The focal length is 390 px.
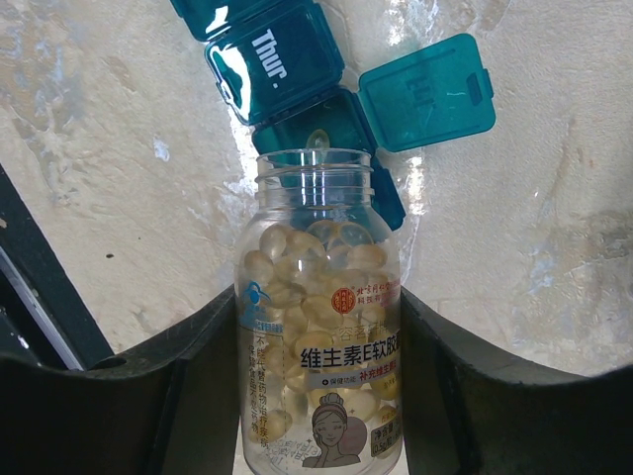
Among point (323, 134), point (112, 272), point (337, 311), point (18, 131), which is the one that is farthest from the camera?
point (112, 272)

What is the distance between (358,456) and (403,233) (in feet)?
0.329

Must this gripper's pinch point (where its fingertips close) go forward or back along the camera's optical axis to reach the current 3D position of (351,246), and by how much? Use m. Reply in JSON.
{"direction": "back", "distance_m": 0.046}

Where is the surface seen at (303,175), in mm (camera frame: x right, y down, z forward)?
(-6, -19, 107)

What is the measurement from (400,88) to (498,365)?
0.279 feet

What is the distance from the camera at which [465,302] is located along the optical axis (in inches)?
7.58

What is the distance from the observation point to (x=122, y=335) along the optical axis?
0.681 ft

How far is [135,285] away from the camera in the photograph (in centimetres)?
19.2

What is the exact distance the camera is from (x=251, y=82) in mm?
126

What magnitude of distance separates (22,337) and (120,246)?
0.280 ft

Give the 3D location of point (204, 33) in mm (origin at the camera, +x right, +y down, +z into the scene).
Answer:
(-37, -65, 120)

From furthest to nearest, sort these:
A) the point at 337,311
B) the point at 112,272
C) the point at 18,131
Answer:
the point at 112,272 → the point at 18,131 → the point at 337,311

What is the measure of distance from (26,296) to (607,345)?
305 mm

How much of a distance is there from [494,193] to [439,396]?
0.110 metres

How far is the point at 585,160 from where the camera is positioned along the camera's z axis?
159 mm

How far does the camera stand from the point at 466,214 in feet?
0.561

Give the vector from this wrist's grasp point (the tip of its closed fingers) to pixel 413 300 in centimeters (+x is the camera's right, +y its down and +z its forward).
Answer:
(2.9, 0.0, -3.0)

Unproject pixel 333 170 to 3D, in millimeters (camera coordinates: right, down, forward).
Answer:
(3, -20, 107)

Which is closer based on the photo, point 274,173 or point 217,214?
point 274,173

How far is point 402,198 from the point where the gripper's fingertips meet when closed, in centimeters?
5.5

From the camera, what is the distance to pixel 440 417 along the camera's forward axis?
8.3cm

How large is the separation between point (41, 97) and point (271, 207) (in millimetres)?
116

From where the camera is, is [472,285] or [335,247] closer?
[335,247]

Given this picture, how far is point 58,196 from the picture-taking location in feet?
0.563

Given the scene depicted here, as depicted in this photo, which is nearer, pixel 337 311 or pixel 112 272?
pixel 337 311

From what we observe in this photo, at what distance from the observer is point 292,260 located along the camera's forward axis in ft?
0.332

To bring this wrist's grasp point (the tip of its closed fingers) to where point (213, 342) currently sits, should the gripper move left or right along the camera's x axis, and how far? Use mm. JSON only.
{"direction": "left", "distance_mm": 25}
